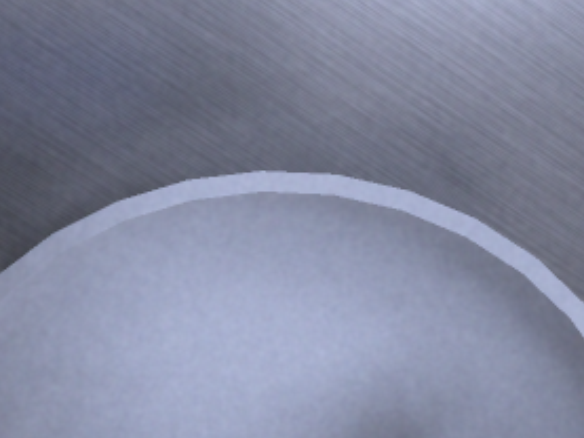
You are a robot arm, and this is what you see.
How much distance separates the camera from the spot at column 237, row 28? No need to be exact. ~0.17 m
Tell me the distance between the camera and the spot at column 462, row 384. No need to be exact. ~0.18 m
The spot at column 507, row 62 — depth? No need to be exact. ~0.18 m
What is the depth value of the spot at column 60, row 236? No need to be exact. ~0.15 m
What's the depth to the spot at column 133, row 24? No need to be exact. ~0.17 m
